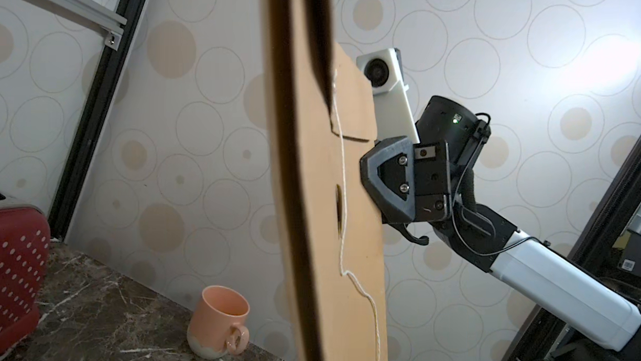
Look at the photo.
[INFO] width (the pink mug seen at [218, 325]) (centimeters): 9.6
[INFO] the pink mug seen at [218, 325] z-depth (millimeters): 600
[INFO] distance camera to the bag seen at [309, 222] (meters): 0.082
